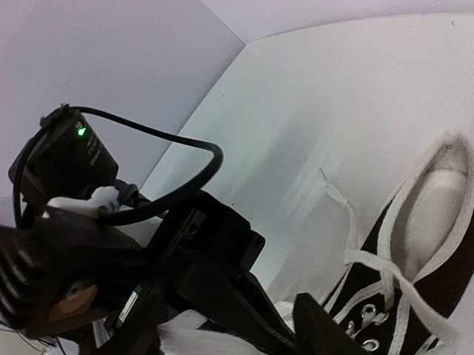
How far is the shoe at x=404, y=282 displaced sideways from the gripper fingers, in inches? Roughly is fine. right by 3
